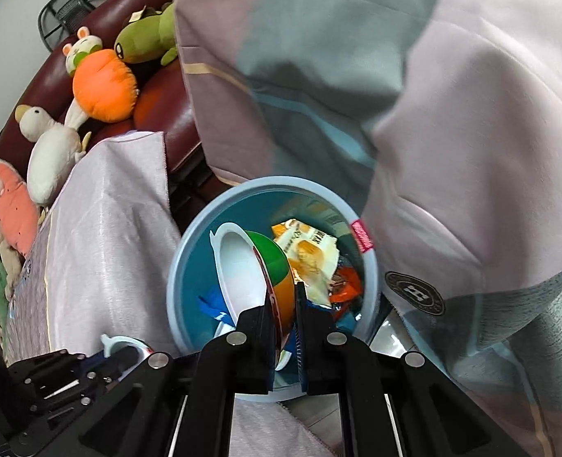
> Distance of pixel <338, 310> relative to the bin at <174, 283>? Roughly is fine.
199 mm
> How far does the bin at <174, 283> lie from the point of view of this shot? Roughly is fine.
276 mm
> which one closer to camera, pixel <318, 402> or pixel <461, 153>?
Pixel <461, 153>
> From the camera's point of view, is pixel <189, 249> or pixel <329, 434> farther away?
Pixel <329, 434>
> Check whether pixel <338, 310> lies at a greater depth than pixel <108, 373>. Reply YES or NO.
YES
> Report the depth value at pixel <453, 198>. Roughly is fine.
115 mm
> I'm wondering how far pixel <461, 153> is from pixel <318, 402>. Roughly is fine.
640 mm
